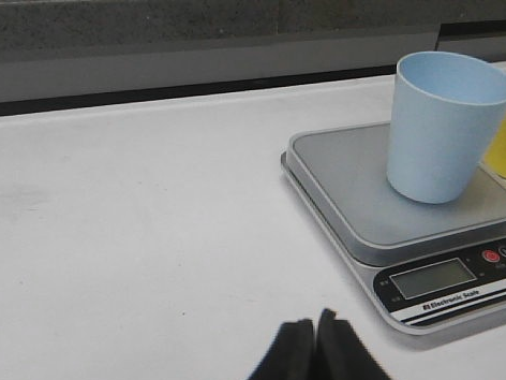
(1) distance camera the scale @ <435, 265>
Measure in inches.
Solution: ~13.7 in
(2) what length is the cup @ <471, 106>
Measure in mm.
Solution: ~100 mm
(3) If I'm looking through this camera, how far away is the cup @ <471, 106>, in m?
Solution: ~0.306 m
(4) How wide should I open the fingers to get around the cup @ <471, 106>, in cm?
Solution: ~6.5 cm
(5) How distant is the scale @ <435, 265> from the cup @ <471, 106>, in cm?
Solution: ~10.4 cm
